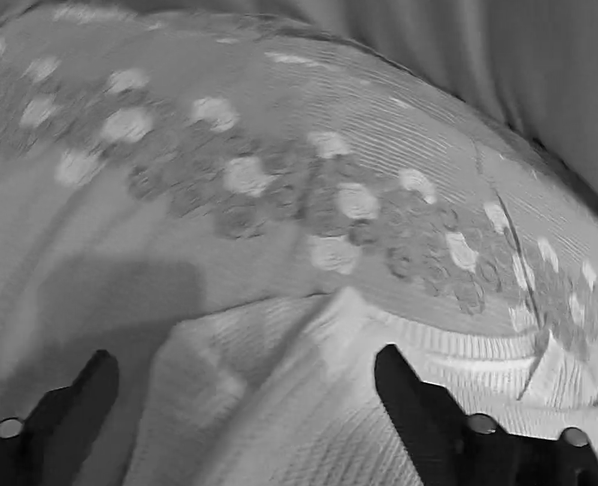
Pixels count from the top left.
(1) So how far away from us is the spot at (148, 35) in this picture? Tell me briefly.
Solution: Looks like 34 centimeters.
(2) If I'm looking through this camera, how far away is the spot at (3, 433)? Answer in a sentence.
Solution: Its depth is about 6 centimeters.
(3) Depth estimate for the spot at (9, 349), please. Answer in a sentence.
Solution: The depth is 15 centimeters.
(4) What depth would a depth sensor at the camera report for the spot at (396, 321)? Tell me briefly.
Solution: Somewhere near 25 centimeters.
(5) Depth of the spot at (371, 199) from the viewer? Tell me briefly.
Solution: Roughly 31 centimeters.
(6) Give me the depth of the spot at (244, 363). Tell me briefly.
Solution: Looks like 19 centimeters.
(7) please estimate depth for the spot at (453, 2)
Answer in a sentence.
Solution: Its depth is about 35 centimeters.
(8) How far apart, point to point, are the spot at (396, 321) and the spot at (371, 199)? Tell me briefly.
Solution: Around 11 centimeters.
